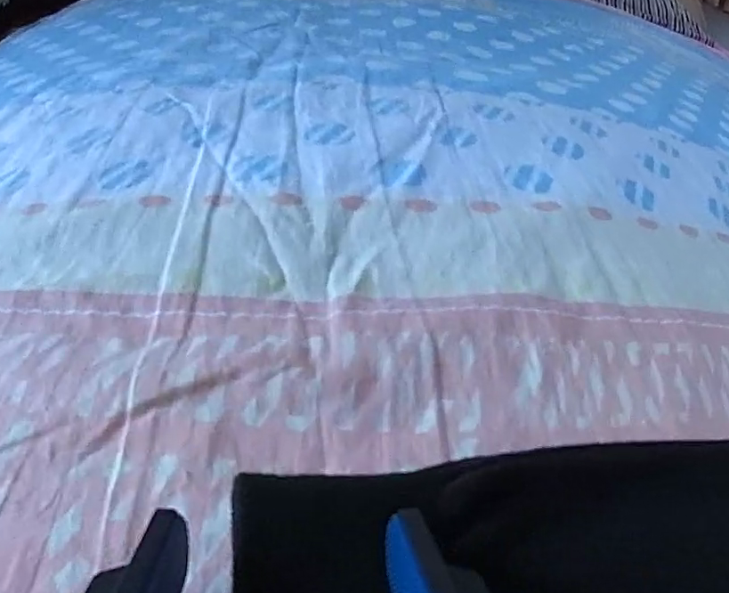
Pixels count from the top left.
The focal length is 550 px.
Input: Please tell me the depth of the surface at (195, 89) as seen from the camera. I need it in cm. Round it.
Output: 36cm.
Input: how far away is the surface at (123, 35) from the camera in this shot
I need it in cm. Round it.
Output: 50cm.
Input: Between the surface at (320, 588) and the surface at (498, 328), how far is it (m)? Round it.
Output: 0.12m.
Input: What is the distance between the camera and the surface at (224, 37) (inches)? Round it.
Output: 19in.
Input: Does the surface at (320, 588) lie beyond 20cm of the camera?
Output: No.
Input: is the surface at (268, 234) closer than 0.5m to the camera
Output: Yes.
